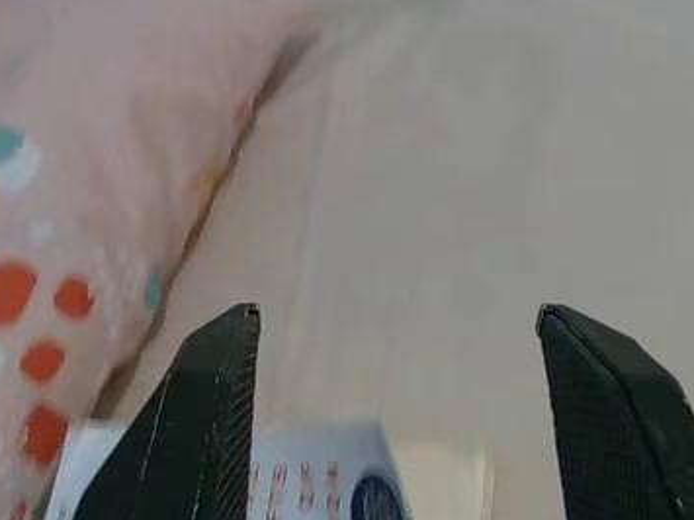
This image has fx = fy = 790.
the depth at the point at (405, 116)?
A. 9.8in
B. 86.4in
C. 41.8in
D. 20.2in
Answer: D
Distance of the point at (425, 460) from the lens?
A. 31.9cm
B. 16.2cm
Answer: A
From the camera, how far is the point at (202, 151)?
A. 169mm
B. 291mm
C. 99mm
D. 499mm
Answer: D
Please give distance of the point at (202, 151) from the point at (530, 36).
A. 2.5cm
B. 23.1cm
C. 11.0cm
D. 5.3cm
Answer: B
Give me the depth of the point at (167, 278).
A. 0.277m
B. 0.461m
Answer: B
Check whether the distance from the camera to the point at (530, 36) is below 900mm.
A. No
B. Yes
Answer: B
